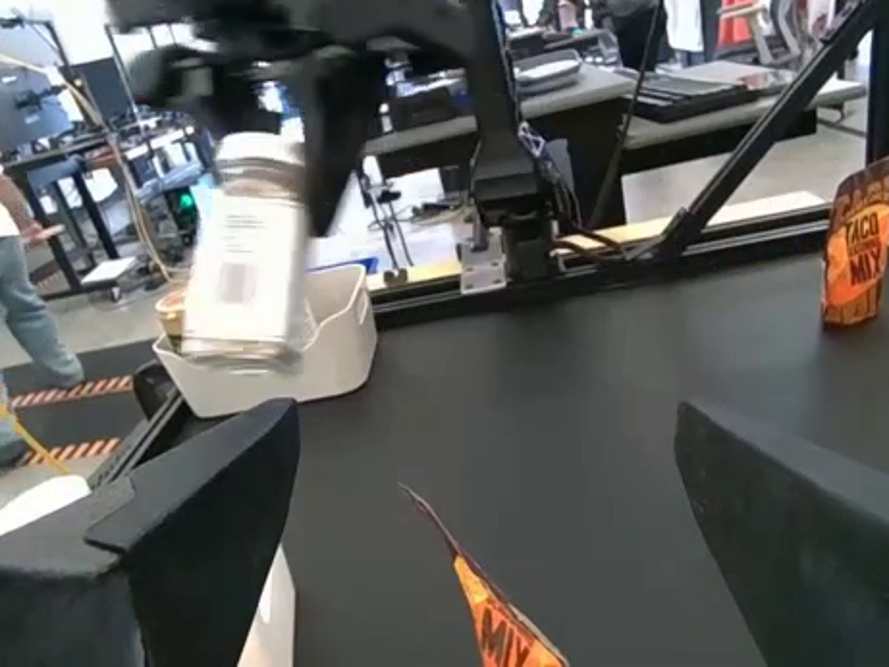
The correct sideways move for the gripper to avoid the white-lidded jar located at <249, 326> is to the right.
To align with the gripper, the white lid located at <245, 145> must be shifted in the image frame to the right.
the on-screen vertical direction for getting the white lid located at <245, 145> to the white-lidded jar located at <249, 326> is down
